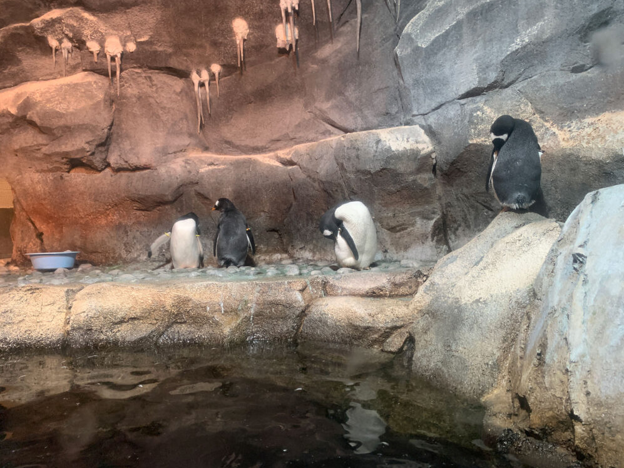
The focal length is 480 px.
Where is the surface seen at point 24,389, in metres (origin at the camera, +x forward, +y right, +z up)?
(3.11, -1.87, -1.01)

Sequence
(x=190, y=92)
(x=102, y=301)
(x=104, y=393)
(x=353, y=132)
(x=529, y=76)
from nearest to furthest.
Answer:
(x=104, y=393) < (x=102, y=301) < (x=529, y=76) < (x=353, y=132) < (x=190, y=92)

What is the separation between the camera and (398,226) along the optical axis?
606 centimetres

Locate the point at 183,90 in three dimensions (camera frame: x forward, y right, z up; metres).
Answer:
(7.92, -2.13, 2.37)

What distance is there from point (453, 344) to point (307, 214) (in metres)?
4.00

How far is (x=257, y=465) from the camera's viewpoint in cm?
208

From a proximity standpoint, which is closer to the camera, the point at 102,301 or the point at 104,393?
the point at 104,393

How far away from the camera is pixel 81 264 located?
701 cm

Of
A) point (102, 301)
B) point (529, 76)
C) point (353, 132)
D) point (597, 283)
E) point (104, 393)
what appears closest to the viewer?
point (597, 283)

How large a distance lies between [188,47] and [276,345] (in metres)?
5.64

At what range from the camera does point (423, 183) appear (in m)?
5.76

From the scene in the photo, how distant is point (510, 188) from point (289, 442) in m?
3.07

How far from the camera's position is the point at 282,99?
24.8 feet

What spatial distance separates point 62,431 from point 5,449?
26 centimetres

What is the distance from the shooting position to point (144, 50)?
7.64m

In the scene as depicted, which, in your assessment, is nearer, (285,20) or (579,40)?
(579,40)

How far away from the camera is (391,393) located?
2962 millimetres

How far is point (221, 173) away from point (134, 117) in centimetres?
178

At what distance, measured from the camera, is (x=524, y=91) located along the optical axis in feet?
16.1

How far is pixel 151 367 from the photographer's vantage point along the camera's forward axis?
3.58m

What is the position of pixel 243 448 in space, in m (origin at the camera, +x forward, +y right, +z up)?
(2.23, -0.32, -1.00)

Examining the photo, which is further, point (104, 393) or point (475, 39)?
point (475, 39)

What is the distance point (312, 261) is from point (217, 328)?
2.63 metres
